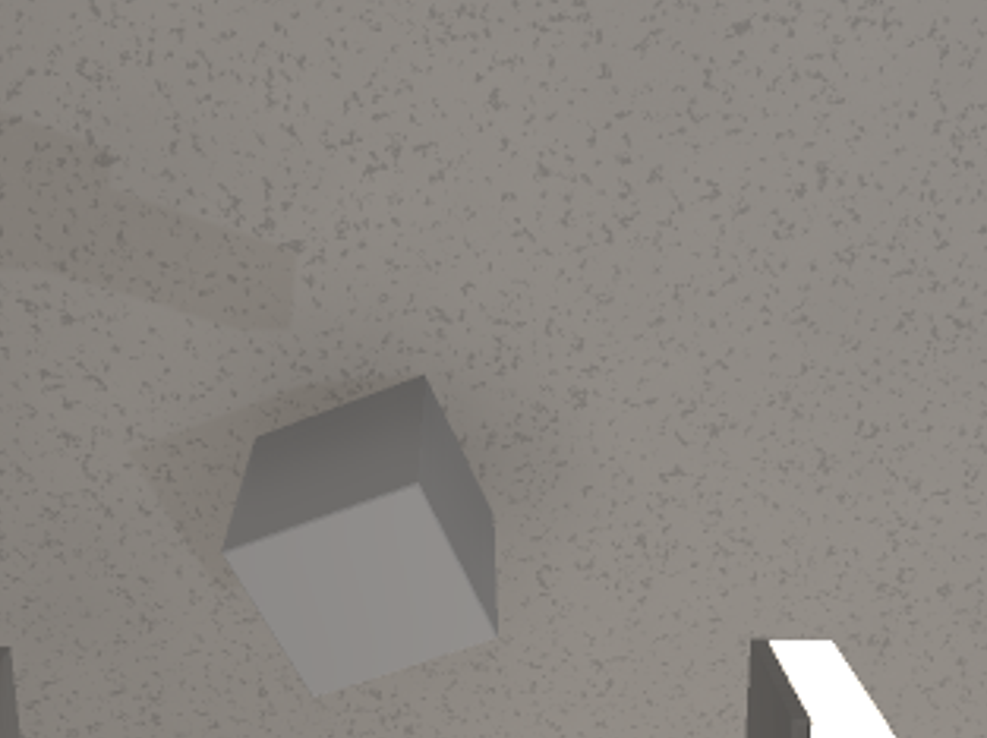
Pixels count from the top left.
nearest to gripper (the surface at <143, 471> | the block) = the block
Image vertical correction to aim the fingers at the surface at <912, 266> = up
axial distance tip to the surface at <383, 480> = 0.098 m
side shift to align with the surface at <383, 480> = left 0.007 m
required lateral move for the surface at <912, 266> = right
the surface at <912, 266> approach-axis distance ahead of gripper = 0.131 m
